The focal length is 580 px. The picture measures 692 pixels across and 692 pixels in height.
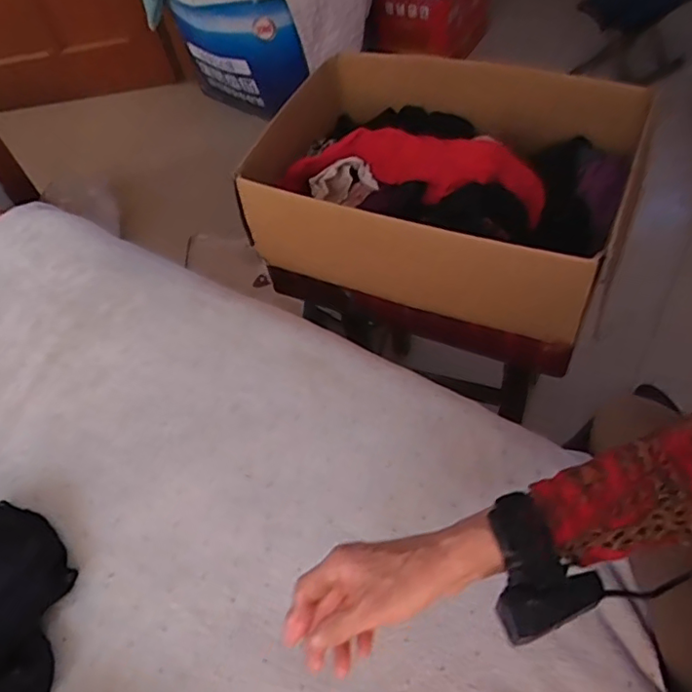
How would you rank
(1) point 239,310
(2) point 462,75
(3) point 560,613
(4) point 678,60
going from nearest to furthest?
1. (3) point 560,613
2. (1) point 239,310
3. (2) point 462,75
4. (4) point 678,60

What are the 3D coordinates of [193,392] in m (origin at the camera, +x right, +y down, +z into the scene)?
(-0.176, 0.053, 0.675)

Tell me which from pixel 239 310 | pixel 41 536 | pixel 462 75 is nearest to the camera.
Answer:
pixel 41 536

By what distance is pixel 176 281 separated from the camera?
2.603ft

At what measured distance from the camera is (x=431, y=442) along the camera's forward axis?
0.62m

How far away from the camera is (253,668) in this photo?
50.8cm

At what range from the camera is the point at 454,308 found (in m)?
0.75

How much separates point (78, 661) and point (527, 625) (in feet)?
1.31

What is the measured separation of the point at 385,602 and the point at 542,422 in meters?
1.24

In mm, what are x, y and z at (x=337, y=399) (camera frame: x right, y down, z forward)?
(-9, 59, 654)

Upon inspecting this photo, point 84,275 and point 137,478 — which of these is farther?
point 84,275

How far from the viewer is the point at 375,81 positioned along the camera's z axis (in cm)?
89.7

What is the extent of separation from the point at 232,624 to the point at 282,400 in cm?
23.0

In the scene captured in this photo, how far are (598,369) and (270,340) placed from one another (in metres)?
1.02

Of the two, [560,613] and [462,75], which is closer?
[560,613]

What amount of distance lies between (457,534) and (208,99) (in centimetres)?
190.9

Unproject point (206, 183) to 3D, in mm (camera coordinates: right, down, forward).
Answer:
(-378, -438, 1580)

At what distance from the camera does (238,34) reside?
5.337ft

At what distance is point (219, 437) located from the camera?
63.6cm

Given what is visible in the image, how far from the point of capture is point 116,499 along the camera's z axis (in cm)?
60.9

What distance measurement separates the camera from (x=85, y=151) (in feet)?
5.23

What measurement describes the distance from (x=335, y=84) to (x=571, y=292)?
0.52m
